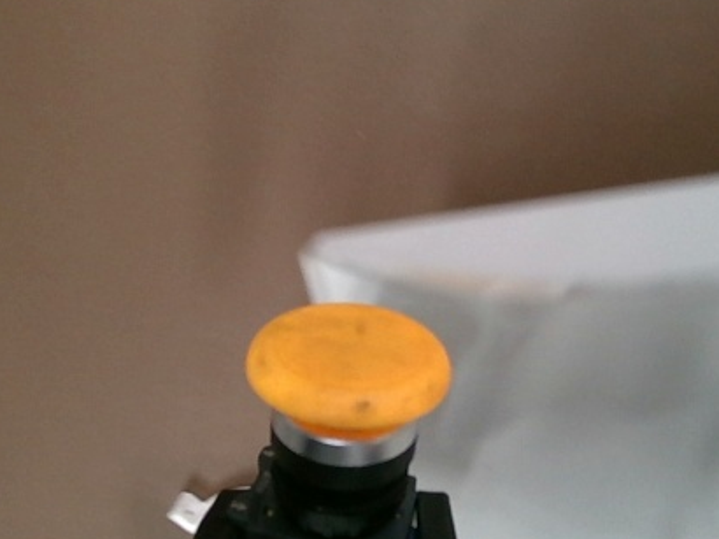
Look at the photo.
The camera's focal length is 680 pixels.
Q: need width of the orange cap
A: 3.7 cm
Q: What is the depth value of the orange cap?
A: 12.3 cm
